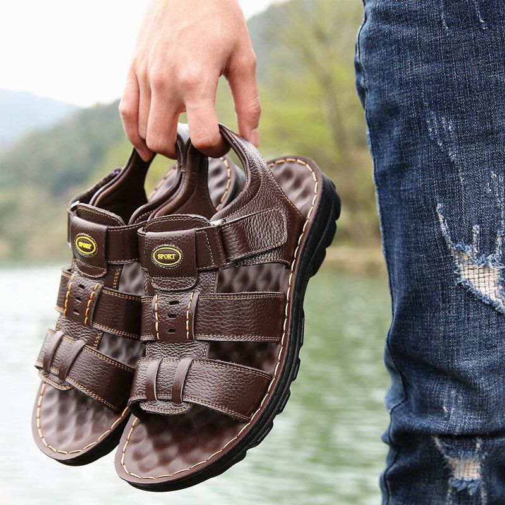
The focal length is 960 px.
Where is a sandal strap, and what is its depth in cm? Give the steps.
Pixel: (213, 316)
Edges: (142, 317), (282, 316)
Size in pixels = sqrt((282 - 142)^2 + (317 - 316)^2) = 140 px
Real size ≈ 10.0 cm
Distance from the camera = focal length * real size / size in pixels = 960 * 10.0 / 140 = 68.6 cm
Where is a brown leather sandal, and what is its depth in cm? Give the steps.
Pixel: (224, 320)
Edges: (161, 490), (287, 156)
Size in pixels = sqrt((287 - 161)^2 + (490 - 156)^2) = 357 px
Real size ≈ 25.7 cm
Distance from the camera = focal length * real size / size in pixels = 960 * 25.7 / 357 = 69.1 cm
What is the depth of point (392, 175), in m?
0.66
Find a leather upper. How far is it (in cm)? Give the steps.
Pixel: (199, 303)
Edges: (177, 411), (252, 149)
Size in pixels = sqrt((252 - 177)^2 + (411 - 149)^2) = 273 px
Real size ≈ 19.6 cm
Distance from the camera = focal length * real size / size in pixels = 960 * 19.6 / 273 = 68.9 cm
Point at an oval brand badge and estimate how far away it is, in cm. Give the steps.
Pixel: (167, 255)
Edges: (153, 255), (182, 256)
Size in pixels = sqrt((182 - 153)^2 + (256 - 255)^2) = 29 px
Real size ≈ 2.1 cm
Distance from the camera = focal length * real size / size in pixels = 960 * 2.1 / 29 = 69.5 cm
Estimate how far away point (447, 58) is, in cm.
63.5
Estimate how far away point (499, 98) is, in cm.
63.1
